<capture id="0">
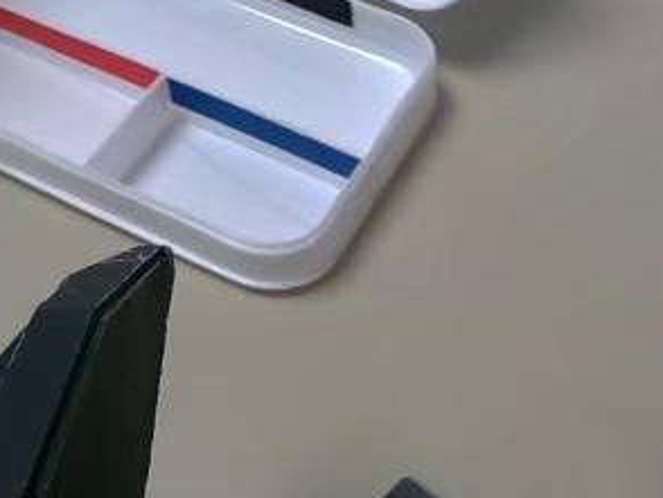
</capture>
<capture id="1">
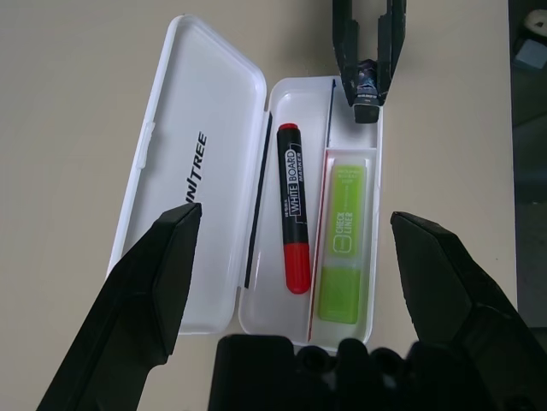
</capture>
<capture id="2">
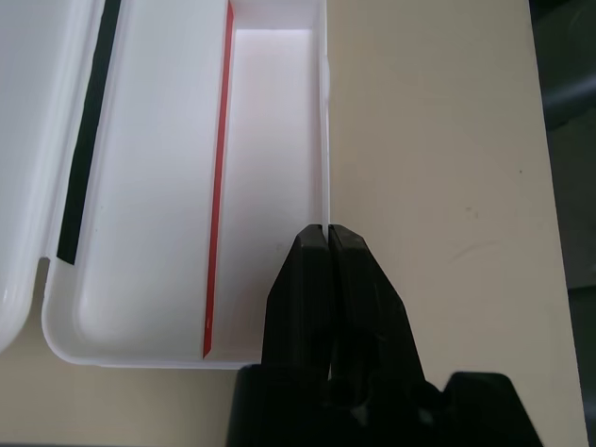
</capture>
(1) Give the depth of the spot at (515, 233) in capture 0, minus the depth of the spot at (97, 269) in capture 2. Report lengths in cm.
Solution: 10.1 centimeters
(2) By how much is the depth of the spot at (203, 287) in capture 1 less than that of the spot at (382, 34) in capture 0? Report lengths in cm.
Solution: 4.4 centimeters
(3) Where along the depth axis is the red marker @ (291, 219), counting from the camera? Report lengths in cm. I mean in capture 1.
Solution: 23.4 centimeters
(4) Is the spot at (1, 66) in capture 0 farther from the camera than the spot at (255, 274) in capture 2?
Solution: Yes
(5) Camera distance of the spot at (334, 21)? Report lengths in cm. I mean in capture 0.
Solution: 26.7 centimeters
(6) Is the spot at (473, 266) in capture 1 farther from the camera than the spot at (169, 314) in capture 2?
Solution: No
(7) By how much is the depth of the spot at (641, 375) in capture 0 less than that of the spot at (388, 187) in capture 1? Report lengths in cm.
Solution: 3.7 centimeters
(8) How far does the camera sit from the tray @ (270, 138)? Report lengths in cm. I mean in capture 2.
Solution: 14.3 centimeters
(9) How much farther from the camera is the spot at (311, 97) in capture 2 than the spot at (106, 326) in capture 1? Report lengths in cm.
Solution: 7.9 centimeters
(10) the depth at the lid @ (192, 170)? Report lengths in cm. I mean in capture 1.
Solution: 22.0 centimeters
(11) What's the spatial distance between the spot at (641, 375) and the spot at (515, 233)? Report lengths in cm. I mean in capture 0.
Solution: 4.7 centimeters
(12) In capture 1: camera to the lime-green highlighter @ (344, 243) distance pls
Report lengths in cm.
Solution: 22.3 centimeters
